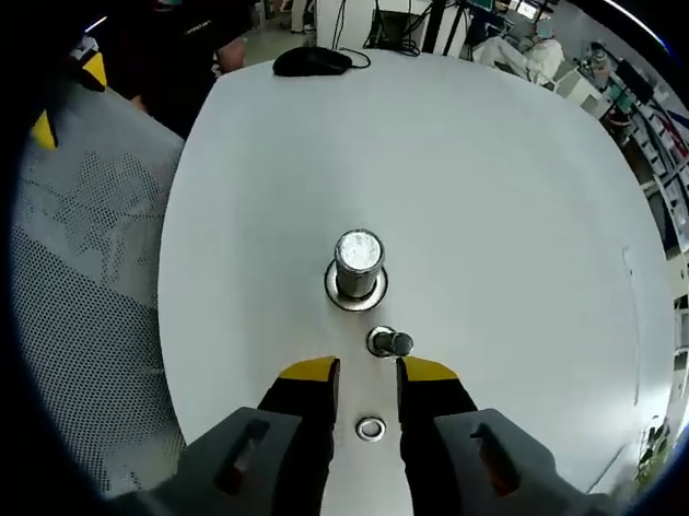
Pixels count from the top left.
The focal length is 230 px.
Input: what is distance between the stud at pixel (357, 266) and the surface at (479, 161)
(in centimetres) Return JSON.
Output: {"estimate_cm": 19.6}
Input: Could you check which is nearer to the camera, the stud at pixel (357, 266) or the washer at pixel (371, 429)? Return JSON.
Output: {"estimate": "stud"}
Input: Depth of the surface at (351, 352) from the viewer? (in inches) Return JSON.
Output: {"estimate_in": 5.4}
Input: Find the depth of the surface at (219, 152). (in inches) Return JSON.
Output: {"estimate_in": 7.8}
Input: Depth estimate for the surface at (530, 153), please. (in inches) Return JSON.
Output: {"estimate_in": 7.9}
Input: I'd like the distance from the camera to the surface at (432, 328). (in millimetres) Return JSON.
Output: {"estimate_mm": 141}
